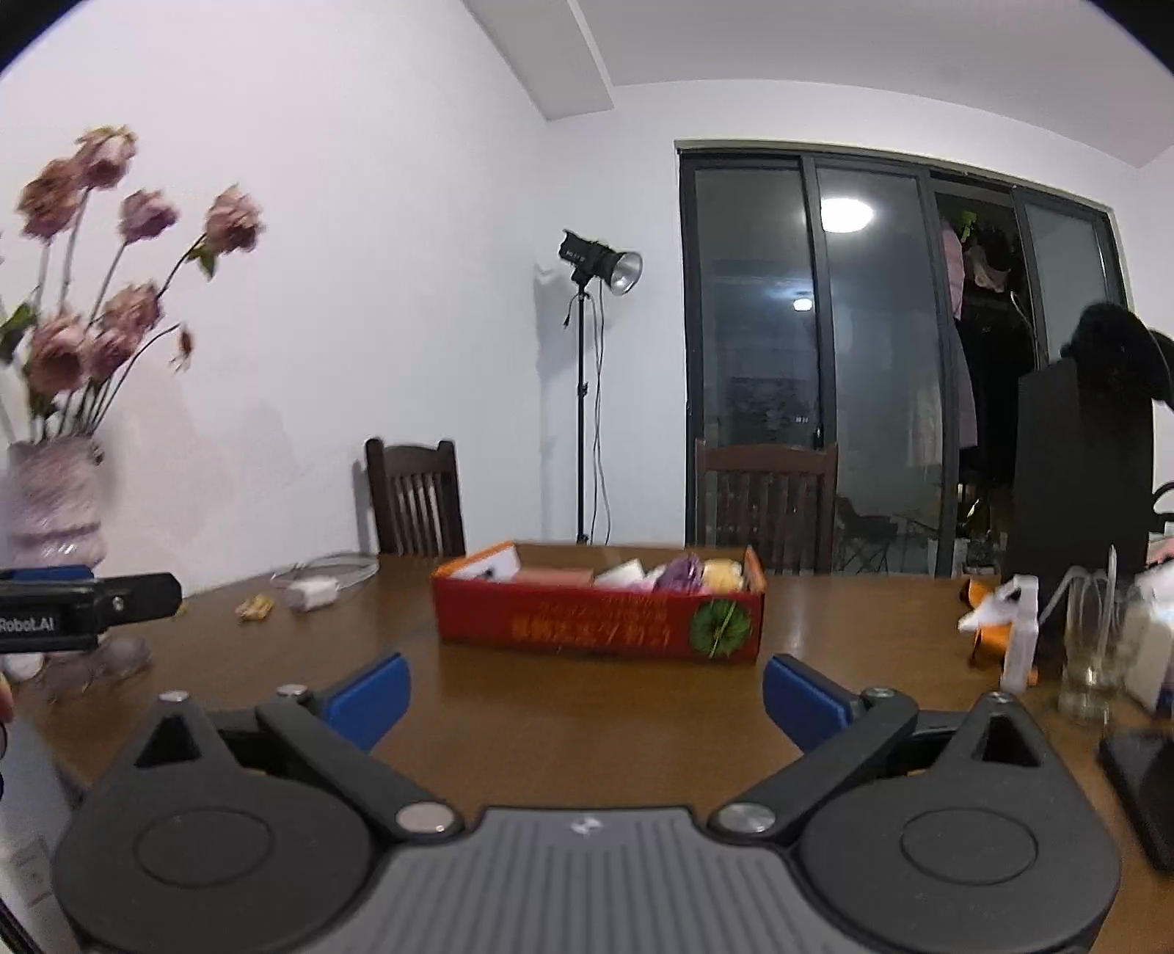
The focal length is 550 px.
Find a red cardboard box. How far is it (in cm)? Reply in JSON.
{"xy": [706, 627], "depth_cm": 47.7}
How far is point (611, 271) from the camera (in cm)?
182.0
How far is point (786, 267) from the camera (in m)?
2.044
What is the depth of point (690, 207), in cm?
207.1
